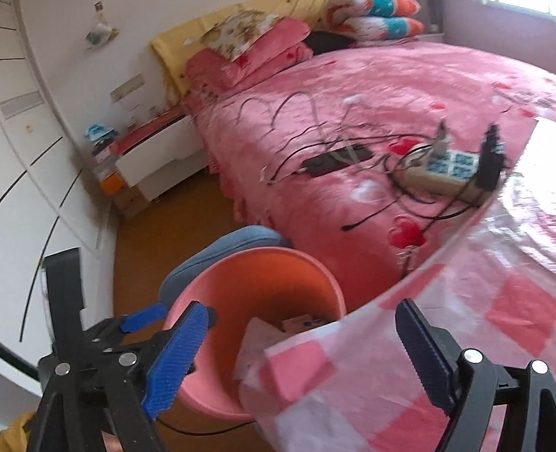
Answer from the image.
> Identify the one closer to the camera: the point at (404, 204) or the point at (183, 115).
1: the point at (183, 115)
2: the point at (404, 204)
2: the point at (404, 204)
> Identify the one closer to the camera: the point at (179, 337) or the point at (285, 39).
1: the point at (285, 39)
2: the point at (179, 337)
2: the point at (179, 337)
> Identify the one closer to the camera: the point at (207, 97) or the point at (133, 211).
1: the point at (207, 97)
2: the point at (133, 211)
1: the point at (207, 97)
> how far between the point at (179, 337) and the point at (133, 211)
1: 0.34 metres
2: 0.60 metres
3: 1.04 metres
4: 1.81 metres
4: 1.81 metres
> distance camera the point at (360, 272)
1: 0.67 metres
2: 0.31 metres
3: 1.45 metres
2: 0.31 metres
> What is the direct line distance between the point at (207, 97) and the point at (360, 272)?
1: 1.36 metres
2: 2.48 metres
1: 1.36 metres
> Find the distance between the point at (183, 115) and the point at (285, 39).
1: 0.19 metres
2: 0.72 metres
3: 0.10 metres
4: 0.37 metres
2: 0.72 metres
